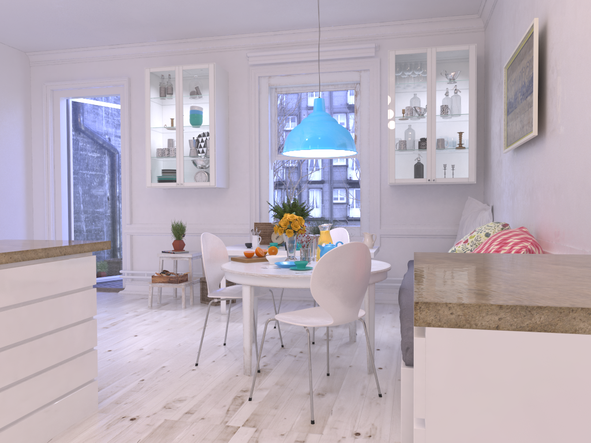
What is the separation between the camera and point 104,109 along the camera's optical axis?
22.7 ft

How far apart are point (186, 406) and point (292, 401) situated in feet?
1.78

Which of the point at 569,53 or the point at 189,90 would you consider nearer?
the point at 569,53

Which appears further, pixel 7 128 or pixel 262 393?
pixel 7 128

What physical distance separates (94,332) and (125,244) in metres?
3.79

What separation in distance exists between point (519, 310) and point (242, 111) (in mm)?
5166

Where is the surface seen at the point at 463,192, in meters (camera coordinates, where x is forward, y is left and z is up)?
(5.24, -1.72, 0.30)

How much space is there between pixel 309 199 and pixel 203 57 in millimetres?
3734

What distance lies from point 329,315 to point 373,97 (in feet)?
10.8

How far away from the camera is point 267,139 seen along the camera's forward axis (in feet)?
18.8

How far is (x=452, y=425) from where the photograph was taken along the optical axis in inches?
35.8

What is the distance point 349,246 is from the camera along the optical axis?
97.9 inches

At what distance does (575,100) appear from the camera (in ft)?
7.46

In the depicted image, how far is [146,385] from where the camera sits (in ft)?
9.58

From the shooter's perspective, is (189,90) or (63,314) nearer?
(63,314)

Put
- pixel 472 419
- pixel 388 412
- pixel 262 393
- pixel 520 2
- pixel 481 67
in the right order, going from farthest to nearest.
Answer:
pixel 481 67, pixel 520 2, pixel 262 393, pixel 388 412, pixel 472 419

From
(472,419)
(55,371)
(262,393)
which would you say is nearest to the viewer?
(472,419)

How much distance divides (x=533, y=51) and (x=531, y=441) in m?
2.46

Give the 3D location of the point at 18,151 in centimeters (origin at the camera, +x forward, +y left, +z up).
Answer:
(617, 334, 84)

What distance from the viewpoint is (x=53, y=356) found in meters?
2.26

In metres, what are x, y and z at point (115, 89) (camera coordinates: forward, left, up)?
(6.15, 2.16, 1.59)

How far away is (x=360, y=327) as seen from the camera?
429 centimetres

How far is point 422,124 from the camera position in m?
4.94
